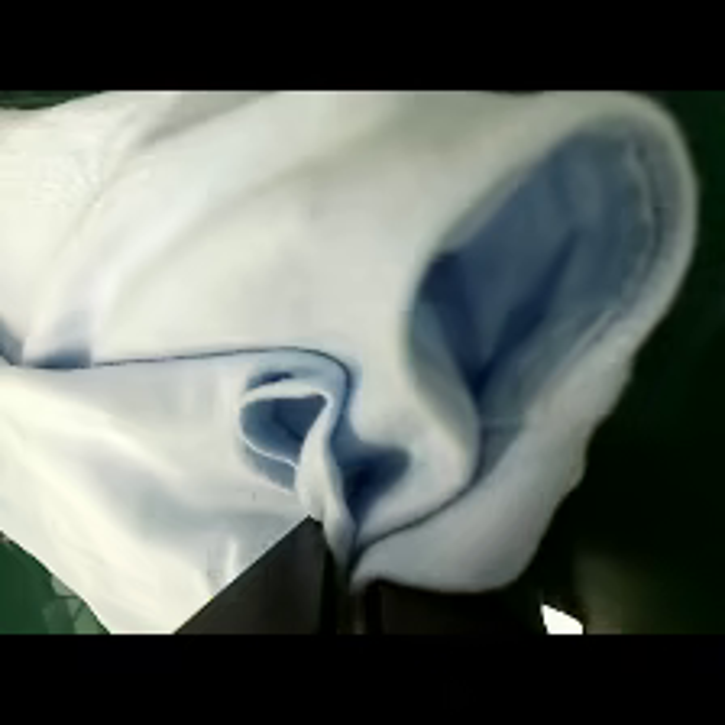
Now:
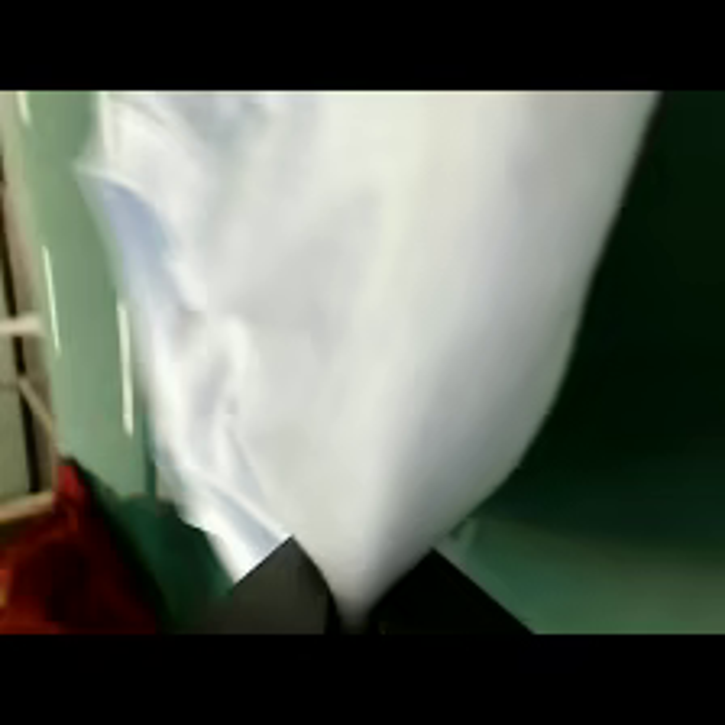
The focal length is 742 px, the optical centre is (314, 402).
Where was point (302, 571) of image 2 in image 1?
on the gripper
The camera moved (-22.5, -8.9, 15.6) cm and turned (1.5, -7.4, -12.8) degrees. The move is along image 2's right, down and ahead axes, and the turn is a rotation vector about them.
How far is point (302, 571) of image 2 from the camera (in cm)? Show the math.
In image 1: it moves with the camera, so can't triangulate
Depth by eye: about 16.0 cm
